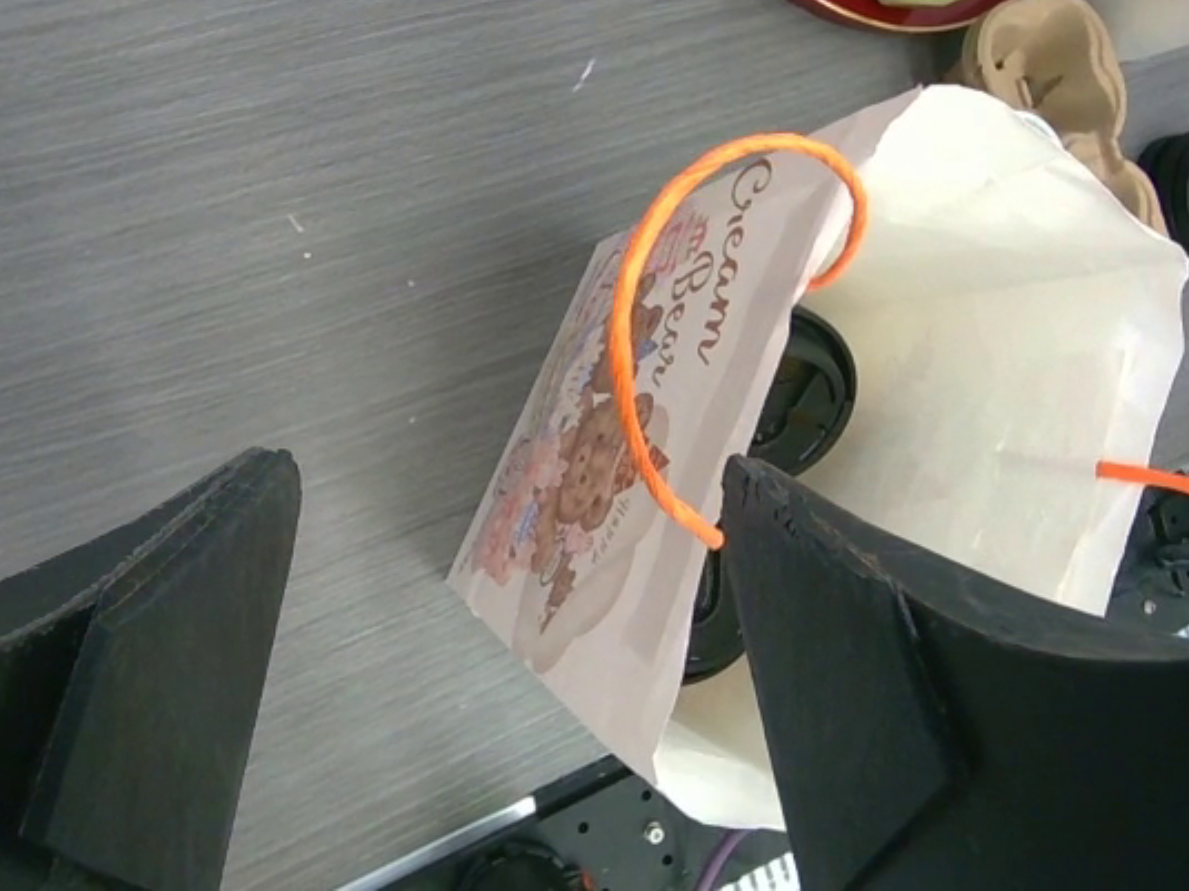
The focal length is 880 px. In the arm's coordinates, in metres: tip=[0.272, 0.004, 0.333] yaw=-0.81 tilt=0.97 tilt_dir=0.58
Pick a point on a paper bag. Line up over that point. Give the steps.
Paper bag: at (1005, 312)
Where the gripper would land: (351, 439)
Offset right in the picture ≈ 0.222 m
Offset up in the picture ≈ 0.050 m
Picture right, in the arm's axes = (cos(yaw), sin(yaw)) = (cos(-0.81), sin(-0.81)) = (0.689, -0.724)
Picture up, in the arm's axes = (-sin(yaw), cos(yaw)) = (0.724, 0.689)
Move = offset right · picture right + offset up · picture up = 0.222 · (0.689, -0.724) + 0.050 · (0.724, 0.689) = (0.189, -0.126) m
Goal = tip + move = (0.272, 0.004) + (0.189, -0.126) = (0.461, -0.122) m
Length of the move = √(0.189² + (-0.126)²) = 0.227 m
Lined up before moving (within 0.02 m)? 0.227 ≥ 0.02, so no
